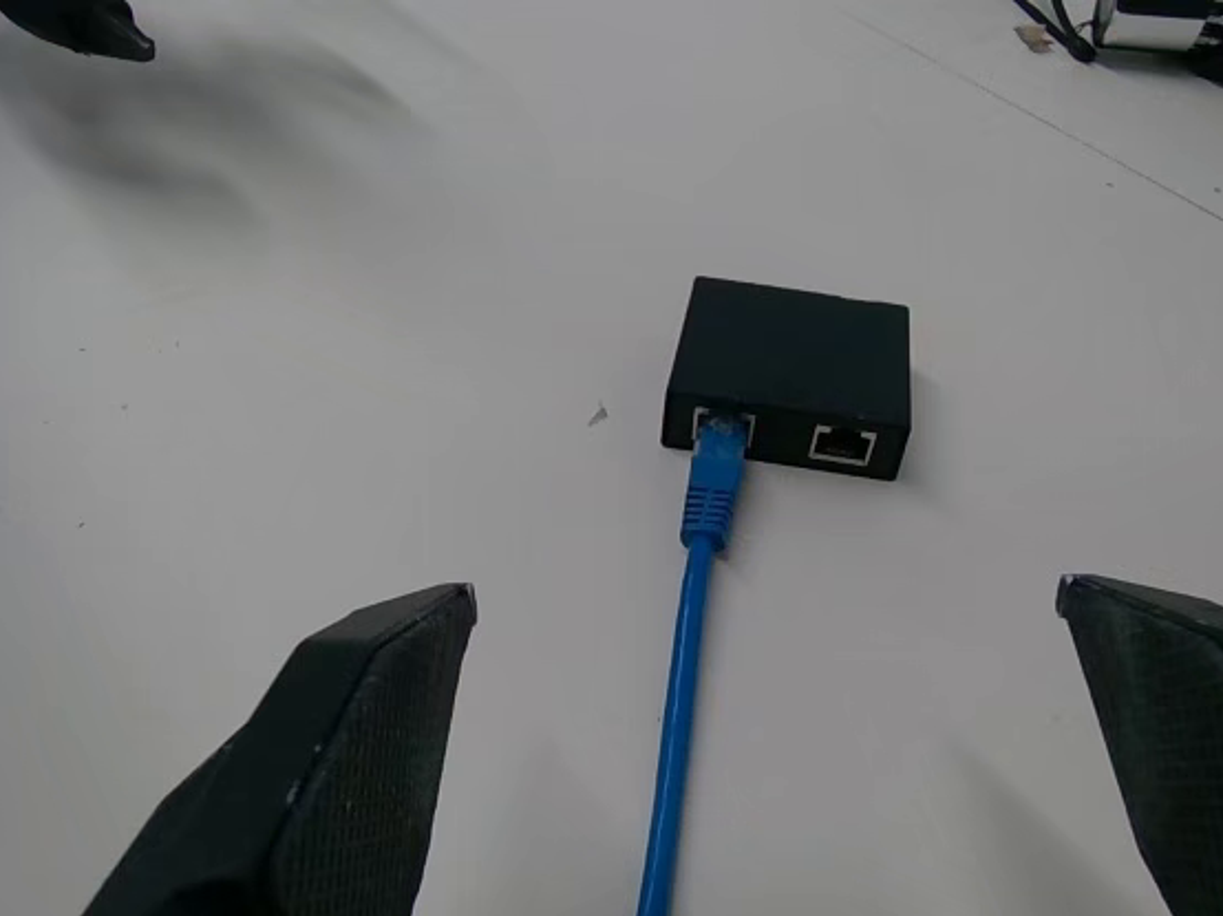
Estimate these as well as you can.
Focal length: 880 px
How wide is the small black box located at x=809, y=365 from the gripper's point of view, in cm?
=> Roughly 5.1 cm.
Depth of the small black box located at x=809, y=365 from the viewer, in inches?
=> 7.5 in, roughly.
